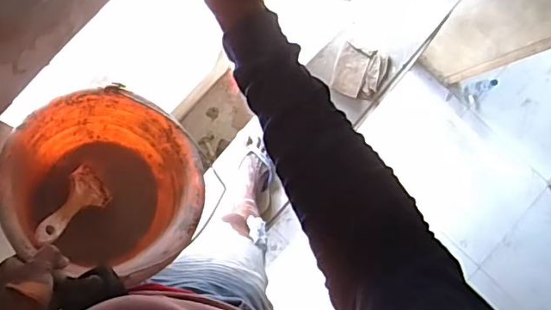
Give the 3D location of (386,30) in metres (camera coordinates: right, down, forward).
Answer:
(0.326, -0.379, 1.590)

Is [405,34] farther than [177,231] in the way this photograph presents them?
Yes

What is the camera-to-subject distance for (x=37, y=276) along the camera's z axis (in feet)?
1.559

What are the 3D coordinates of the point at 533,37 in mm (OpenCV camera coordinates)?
(980, -456, 2119)

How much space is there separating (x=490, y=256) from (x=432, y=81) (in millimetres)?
935

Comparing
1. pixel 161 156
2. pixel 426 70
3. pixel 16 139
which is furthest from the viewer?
pixel 426 70

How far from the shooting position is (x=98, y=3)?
0.508 metres

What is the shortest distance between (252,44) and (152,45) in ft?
4.910

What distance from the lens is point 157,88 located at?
181.6 centimetres

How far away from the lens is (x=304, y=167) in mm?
420

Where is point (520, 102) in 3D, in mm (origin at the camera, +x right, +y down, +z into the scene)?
(1201, -265, 2726)

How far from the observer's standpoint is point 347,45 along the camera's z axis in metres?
1.511

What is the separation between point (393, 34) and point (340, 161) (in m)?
1.278

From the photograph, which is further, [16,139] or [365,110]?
[365,110]

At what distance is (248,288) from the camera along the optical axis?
0.674 metres

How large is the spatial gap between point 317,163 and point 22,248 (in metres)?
0.340

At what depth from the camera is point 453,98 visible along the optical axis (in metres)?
2.716

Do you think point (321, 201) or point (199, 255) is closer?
point (321, 201)

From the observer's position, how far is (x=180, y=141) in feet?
2.081

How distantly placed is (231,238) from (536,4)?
67.19 inches

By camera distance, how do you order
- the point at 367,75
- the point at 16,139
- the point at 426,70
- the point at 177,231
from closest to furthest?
the point at 16,139 < the point at 177,231 < the point at 367,75 < the point at 426,70

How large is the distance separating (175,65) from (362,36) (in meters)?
0.693

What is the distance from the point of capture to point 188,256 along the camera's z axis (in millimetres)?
726
